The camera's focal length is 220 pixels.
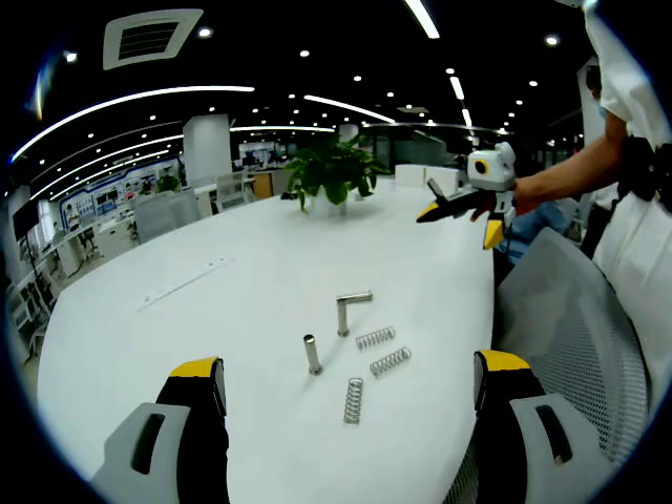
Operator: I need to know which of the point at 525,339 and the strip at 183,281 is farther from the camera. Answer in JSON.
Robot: {"result": "strip at 183,281"}
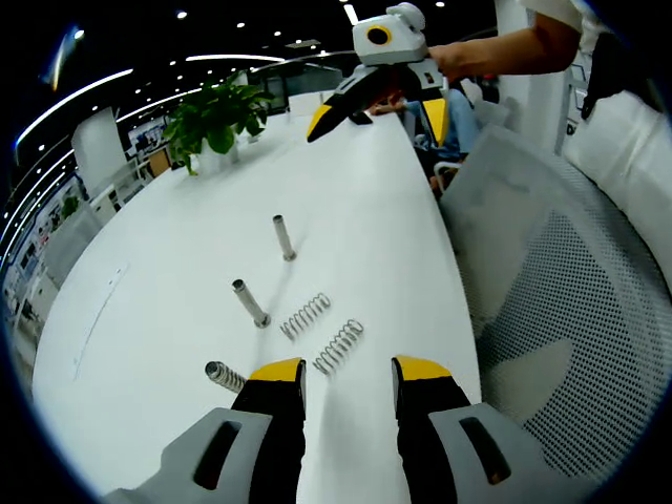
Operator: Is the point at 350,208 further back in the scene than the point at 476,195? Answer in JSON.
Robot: {"result": true}
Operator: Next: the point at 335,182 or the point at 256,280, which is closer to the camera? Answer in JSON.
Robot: {"result": "point at 256,280"}
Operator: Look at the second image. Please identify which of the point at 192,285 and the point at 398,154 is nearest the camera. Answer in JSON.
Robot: {"result": "point at 192,285"}
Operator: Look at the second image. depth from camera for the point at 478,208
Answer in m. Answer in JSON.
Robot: {"result_m": 0.251}
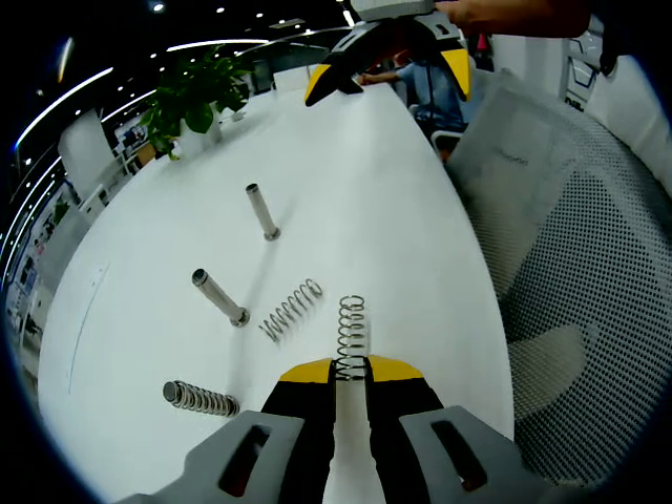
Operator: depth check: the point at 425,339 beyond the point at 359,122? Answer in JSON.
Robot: {"result": false}
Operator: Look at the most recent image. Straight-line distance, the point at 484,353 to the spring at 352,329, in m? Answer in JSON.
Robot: {"result_m": 0.097}
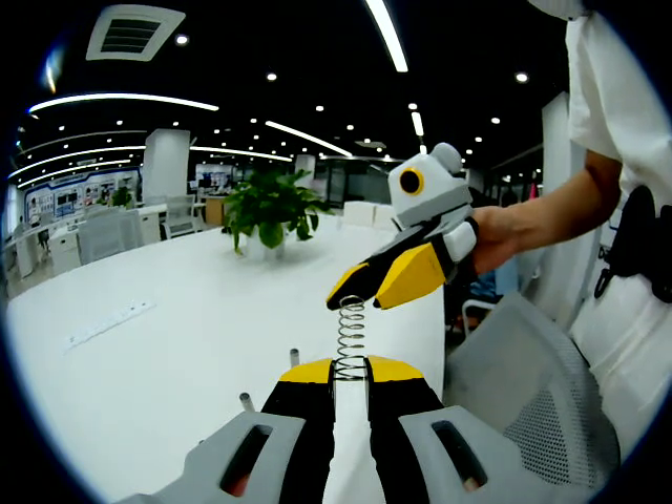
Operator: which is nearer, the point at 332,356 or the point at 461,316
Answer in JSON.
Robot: {"result": "point at 332,356"}
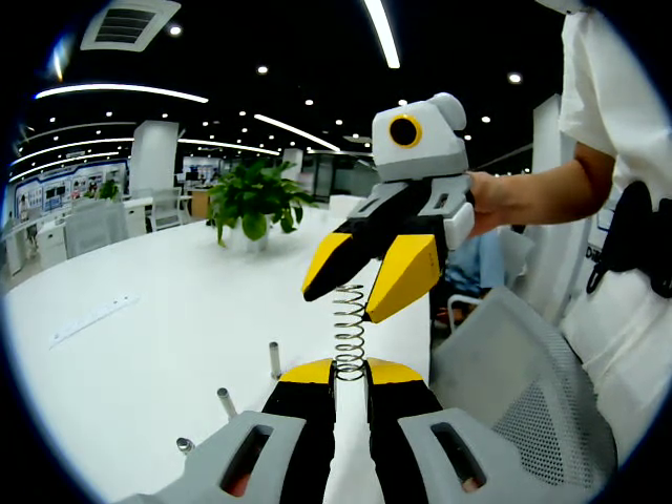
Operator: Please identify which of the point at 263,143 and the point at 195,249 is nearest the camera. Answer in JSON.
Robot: {"result": "point at 195,249"}
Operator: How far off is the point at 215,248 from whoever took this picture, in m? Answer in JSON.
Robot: {"result_m": 0.695}
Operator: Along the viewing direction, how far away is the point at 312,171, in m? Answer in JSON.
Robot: {"result_m": 5.423}
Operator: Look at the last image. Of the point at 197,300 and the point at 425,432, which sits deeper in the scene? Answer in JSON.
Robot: {"result": "point at 197,300"}
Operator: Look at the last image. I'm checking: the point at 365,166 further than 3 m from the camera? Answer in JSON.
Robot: {"result": true}
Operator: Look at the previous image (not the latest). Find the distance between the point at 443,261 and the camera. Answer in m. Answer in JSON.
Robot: {"result_m": 0.141}
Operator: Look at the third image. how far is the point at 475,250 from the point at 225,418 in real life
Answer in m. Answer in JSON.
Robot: {"result_m": 0.244}
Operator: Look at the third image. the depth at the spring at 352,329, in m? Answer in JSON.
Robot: {"result_m": 0.146}
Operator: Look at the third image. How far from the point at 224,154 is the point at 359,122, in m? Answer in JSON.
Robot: {"result_m": 0.317}
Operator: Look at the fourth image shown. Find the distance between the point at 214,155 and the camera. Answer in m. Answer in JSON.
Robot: {"result_m": 5.161}
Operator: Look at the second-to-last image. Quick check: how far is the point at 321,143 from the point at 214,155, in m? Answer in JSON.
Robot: {"result_m": 3.166}
